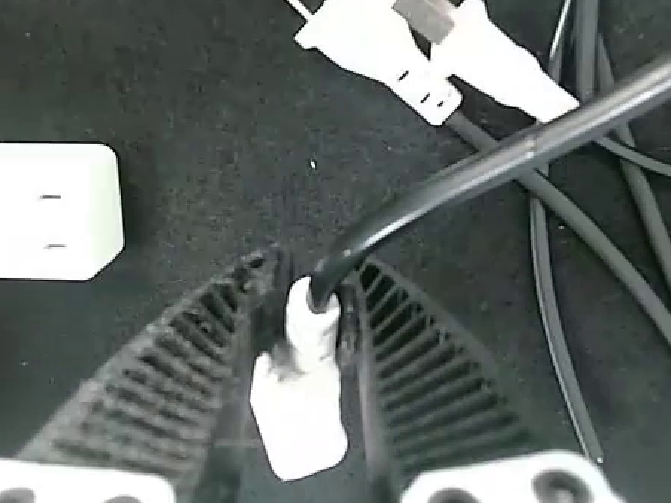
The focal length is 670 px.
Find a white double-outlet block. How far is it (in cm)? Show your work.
Position in the image: (2, 212)
Edges: (0, 143), (0, 279)
Apparent size = 279 − 143 = 136 px
True size ≈ 3.3 cm
Distance from the camera = focal length × true size ÷ apparent size = 670 × 3.3 ÷ 136 = 16.3 cm
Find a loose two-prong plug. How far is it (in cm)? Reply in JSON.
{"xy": [377, 24], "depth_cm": 14.7}
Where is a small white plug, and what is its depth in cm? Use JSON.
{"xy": [296, 381], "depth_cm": 12.9}
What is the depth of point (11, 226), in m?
0.155
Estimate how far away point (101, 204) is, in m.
0.161
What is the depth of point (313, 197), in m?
0.167
